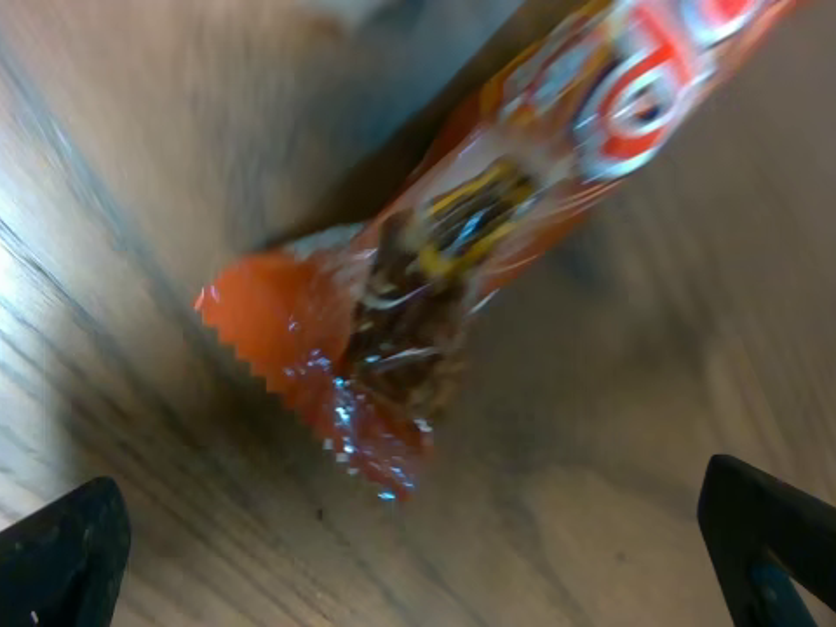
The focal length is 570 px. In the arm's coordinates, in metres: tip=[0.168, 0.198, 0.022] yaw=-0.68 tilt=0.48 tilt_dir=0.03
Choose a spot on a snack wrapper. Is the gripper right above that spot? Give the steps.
Snack wrapper: pixel (342, 310)
Going straight down, the gripper lands at: (344, 448)
Error right in the picture: about -0.005 m
Error up in the picture: about 0.035 m
Picture right, in the arm's axes = (cos(yaw), sin(yaw)) = (cos(-0.68), sin(-0.68)) = (0.778, -0.629)
Picture up, in the arm's axes = (-sin(yaw), cos(yaw)) = (0.629, 0.778)
Move = error right * picture right + error up * picture up = -0.005 * (0.778, -0.629) + 0.035 * (0.629, 0.778) = (0.018, 0.030) m
Goal = tip + move = (0.168, 0.198) + (0.018, 0.030) = (0.186, 0.228) m
Length of the move = sqrt(0.018^2 + 0.030^2) = 0.035 m
Lined up (within 0.02 m)? 0.035 >= 0.02, so no
